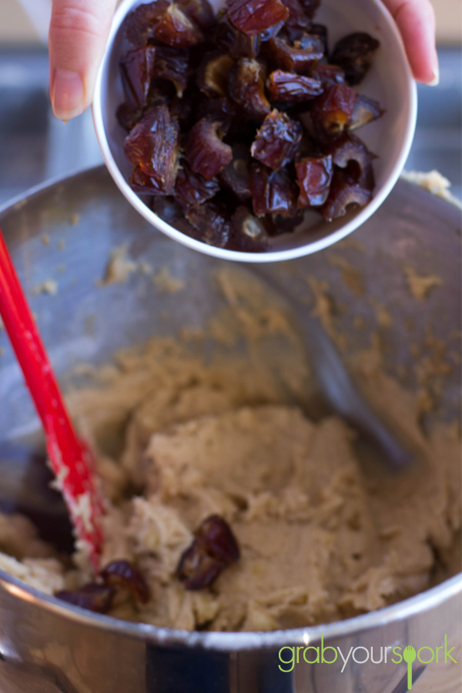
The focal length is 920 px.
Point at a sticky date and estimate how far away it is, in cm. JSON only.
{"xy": [155, 148], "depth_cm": 28.3}
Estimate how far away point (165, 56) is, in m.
0.294
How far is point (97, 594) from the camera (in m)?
0.329
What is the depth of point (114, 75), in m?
0.303
